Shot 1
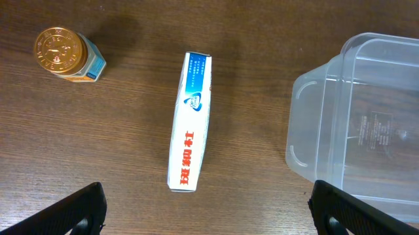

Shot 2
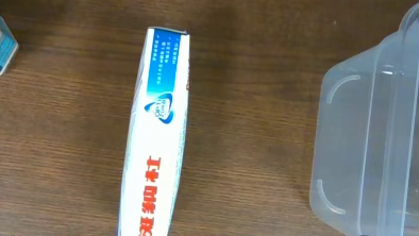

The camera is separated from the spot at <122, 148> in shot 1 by 22.8 centimetres.
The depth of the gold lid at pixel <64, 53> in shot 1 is 17.4 centimetres.
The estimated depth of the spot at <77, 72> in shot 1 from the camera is 18.2 centimetres.
